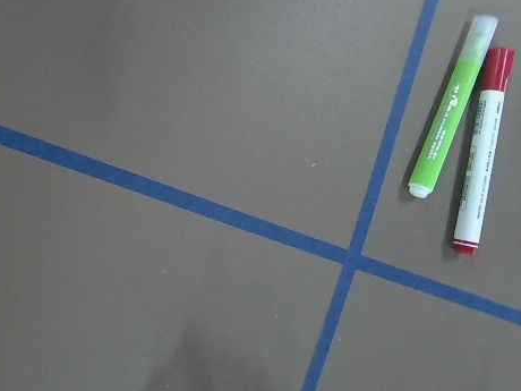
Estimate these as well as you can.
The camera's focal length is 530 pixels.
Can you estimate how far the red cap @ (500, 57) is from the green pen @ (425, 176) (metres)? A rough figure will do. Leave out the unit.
0.10
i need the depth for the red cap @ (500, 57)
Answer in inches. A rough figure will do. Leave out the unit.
14
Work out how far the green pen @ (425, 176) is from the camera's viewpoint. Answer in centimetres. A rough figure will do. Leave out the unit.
34
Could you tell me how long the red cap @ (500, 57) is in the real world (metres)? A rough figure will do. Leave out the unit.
0.03
